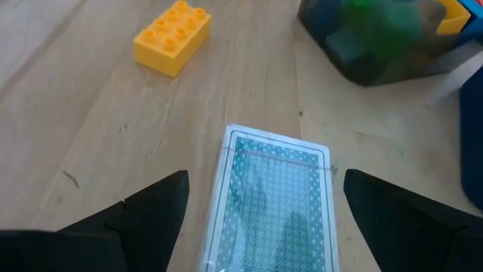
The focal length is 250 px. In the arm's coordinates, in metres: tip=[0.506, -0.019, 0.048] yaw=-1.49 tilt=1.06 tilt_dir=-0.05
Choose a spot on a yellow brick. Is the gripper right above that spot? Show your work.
Yellow brick: at (173, 37)
Where the gripper would land: (247, 210)
Error right in the picture ≈ -0.061 m
Error up in the picture ≈ 0.114 m
Picture right, in the arm's axes = (cos(yaw), sin(yaw)) = (cos(-1.49), sin(-1.49)) = (0.081, -0.997)
Picture up, in the arm's axes = (-sin(yaw), cos(yaw)) = (0.997, 0.081)
Move = error right × picture right + error up × picture up = -0.061 × (0.081, -0.997) + 0.114 × (0.997, 0.081) = (0.109, 0.070) m
New position = tip + move = (0.506, -0.019) + (0.109, 0.070) = (0.615, 0.051) m
Length of the move = √(0.109² + 0.070²) = 0.130 m
Lined up (within 0.02 m)? 0.130 ≥ 0.02, so no
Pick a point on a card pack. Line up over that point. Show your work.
Card pack: at (275, 200)
Where the gripper would land: (247, 210)
Error right in the picture ≈ 0.017 m
Error up in the picture ≈ 0.008 m
Picture right, in the arm's axes = (cos(yaw), sin(yaw)) = (cos(-1.49), sin(-1.49)) = (0.081, -0.997)
Picture up, in the arm's axes = (-sin(yaw), cos(yaw)) = (0.997, 0.081)
Move = error right × picture right + error up × picture up = 0.017 × (0.081, -0.997) + 0.008 × (0.997, 0.081) = (0.009, -0.016) m
New position = tip + move = (0.506, -0.019) + (0.009, -0.016) = (0.515, -0.035) m
Length of the move = √(0.009² + (-0.016)²) = 0.018 m
Lined up to begin with (within 0.02 m)? 0.018 < 0.02, so yes
